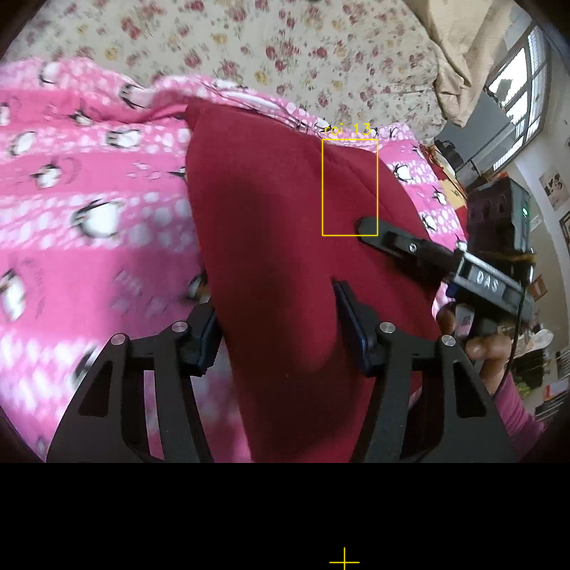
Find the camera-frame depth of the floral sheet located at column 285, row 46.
The depth is 11.3 inches.
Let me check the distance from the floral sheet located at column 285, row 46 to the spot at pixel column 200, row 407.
My estimate is 19.2 inches.
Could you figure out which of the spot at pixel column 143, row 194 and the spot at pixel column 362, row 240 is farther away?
The spot at pixel column 143, row 194 is the more distant one.
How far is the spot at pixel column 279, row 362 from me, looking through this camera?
It's 3.2 inches away.
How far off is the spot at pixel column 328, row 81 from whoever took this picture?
About 14.2 inches from the camera.
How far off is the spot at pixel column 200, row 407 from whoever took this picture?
About 4.2 inches.
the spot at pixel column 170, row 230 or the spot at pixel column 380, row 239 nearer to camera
The spot at pixel column 380, row 239, by the look of it.
